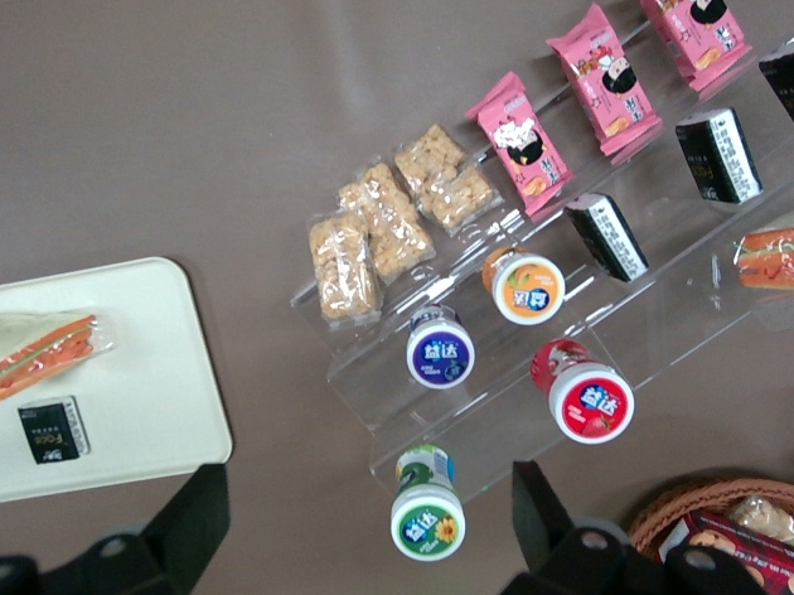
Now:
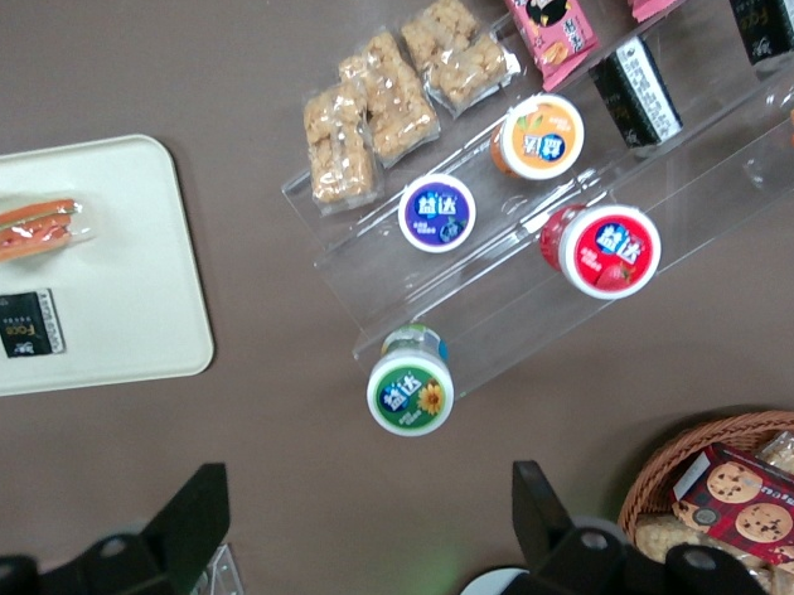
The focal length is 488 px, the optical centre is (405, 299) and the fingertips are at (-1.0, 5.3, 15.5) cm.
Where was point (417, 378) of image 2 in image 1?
[434, 514]
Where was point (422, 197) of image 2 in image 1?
[428, 345]
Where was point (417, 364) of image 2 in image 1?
[433, 503]
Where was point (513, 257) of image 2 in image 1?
[509, 389]
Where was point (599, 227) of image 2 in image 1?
[582, 388]
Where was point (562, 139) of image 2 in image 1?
[547, 292]
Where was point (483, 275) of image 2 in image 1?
[484, 405]
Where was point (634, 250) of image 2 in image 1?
[612, 404]
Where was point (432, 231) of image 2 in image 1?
[438, 372]
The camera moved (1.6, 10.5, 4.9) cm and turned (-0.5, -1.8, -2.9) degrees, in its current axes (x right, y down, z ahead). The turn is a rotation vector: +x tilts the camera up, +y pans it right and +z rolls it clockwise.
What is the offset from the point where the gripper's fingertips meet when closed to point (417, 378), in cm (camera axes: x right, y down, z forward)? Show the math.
In image 1: (434, 514)
Lens distortion: small
With the camera's turn undone = (434, 514) rotated by (0.5, 1.8, 2.9) degrees = (438, 511)
Disparity in y = 511 - 378 = 133 px
Pixels from centre = 511 - 299 = 212 px
Depth = (focal length * move down - pixels from centre * move ahead) / disparity = (488 * 10.5 - 212 * 4.9) / 133 = (5124 - 1038.8) / 133 = 4085.2 / 133 = 30.7 cm
Right of the camera = (x - centre x) * depth / focal length = (417 - 405) * 30.7 / 488 = 0.8 cm
Down from the camera = (y - centre y) * depth / focal length = (378 - 299) * 30.7 / 488 = 5.0 cm
Offset = (right, down, depth) - fingertips = (0.8, 5.0, 30.7) - (-1.0, 5.3, 15.5) = (1.8, -0.3, 15.2) cm
Is that point where the fingertips would close? no
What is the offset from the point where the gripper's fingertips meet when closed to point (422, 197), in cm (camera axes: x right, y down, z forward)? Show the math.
In image 1: (428, 345)
Lens distortion: small
With the camera's turn undone = (428, 345) rotated by (0.5, 1.8, 2.9) degrees = (441, 342)
Disparity in y = 342 - 197 = 145 px
Pixels from centre = 342 - 299 = 43 px
Depth = (focal length * move down - pixels from centre * move ahead) / disparity = (488 * 10.5 - 43 * 4.9) / 145 = (5124 - 210.7) / 145 = 4913.3 / 145 = 33.9 cm
Right of the camera = (x - centre x) * depth / focal length = (422 - 405) * 33.9 / 488 = 1.2 cm
Down from the camera = (y - centre y) * depth / focal length = (197 - 299) * 33.9 / 488 = -7.1 cm
Offset = (right, down, depth) - fingertips = (1.2, -7.1, 33.9) - (-1.0, 5.3, 15.5) = (2.2, -12.4, 18.4) cm
Is that point where the fingertips would close? no
